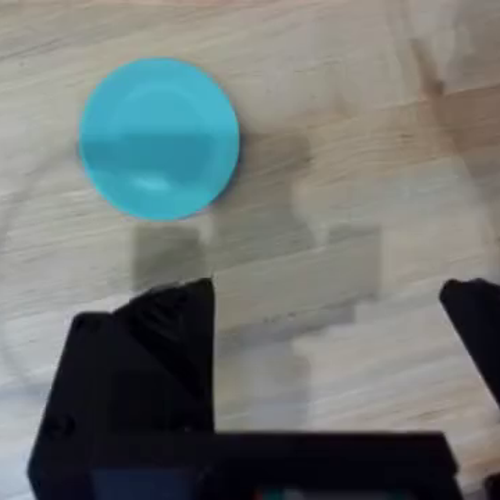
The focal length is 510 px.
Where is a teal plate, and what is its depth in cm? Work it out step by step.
Pixel: (160, 127)
Opposite edges: (79, 139), (239, 139)
Size in the image = 239 - 79 = 160 px
True size ~ 11.6 cm
Distance from the camera = focal length * true size / size in the image = 510 * 11.6 / 160 = 37.0 cm
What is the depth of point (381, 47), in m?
0.380
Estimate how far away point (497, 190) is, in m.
0.400
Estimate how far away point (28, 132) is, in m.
0.367
